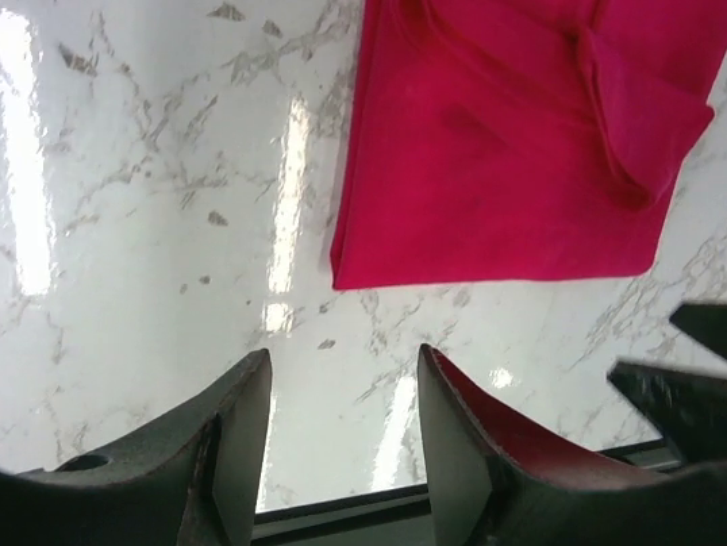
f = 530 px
Looking at this photo, is the spot at pixel (438, 408) farther from the camera than the spot at pixel (650, 23)? No.
What depth does the camera see the spot at pixel (604, 125) at? Use a full sentence. The spot at pixel (604, 125) sits 27.3 cm from the camera.
Identify the one closer to the camera: the spot at pixel (207, 7) or the spot at pixel (306, 269). Use a full sentence. Of the two, the spot at pixel (207, 7) and the spot at pixel (306, 269), the one nearest the camera is the spot at pixel (207, 7).
What's the distance from my viewpoint to the spot at pixel (341, 226)? Use a full sentence. Looking through the camera, the spot at pixel (341, 226) is about 28.3 cm away.
I want to know how far the spot at pixel (491, 157) is from the camera. Use a full sentence. The distance between the lens and the spot at pixel (491, 157) is 28.9 cm.
